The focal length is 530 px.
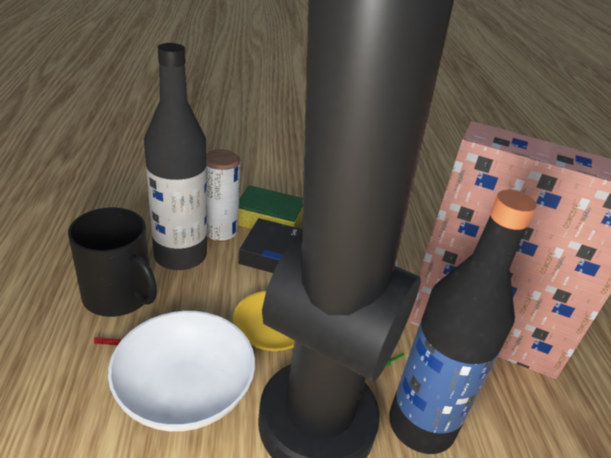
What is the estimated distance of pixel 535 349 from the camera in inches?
25.49

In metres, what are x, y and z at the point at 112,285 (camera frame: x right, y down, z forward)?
(-0.230, 0.067, 0.630)

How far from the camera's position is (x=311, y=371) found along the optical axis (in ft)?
1.54

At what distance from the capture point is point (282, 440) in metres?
0.52

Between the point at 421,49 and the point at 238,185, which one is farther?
the point at 238,185

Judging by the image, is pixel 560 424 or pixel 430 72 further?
pixel 560 424

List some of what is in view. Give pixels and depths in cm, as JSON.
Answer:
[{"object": "bottle", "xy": [460, 333], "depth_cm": 45.2}, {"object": "sponge", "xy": [269, 208], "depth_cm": 81.6}, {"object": "can", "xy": [222, 194], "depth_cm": 74.5}, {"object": "box", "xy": [266, 244], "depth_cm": 76.3}]

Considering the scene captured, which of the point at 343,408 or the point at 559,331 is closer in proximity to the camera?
the point at 343,408

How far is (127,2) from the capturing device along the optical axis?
1.71 m

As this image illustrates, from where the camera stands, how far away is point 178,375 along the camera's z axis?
599mm

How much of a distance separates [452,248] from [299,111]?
2.221 feet

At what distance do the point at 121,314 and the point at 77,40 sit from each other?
102.3 cm

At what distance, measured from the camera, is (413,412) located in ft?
1.75

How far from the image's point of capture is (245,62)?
1403 mm

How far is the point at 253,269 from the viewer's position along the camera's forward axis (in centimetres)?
75.9

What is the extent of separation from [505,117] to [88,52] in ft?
3.49

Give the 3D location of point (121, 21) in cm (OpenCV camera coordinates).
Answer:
(-54.3, -61.3, 155.8)

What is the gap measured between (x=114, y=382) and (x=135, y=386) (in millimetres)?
30
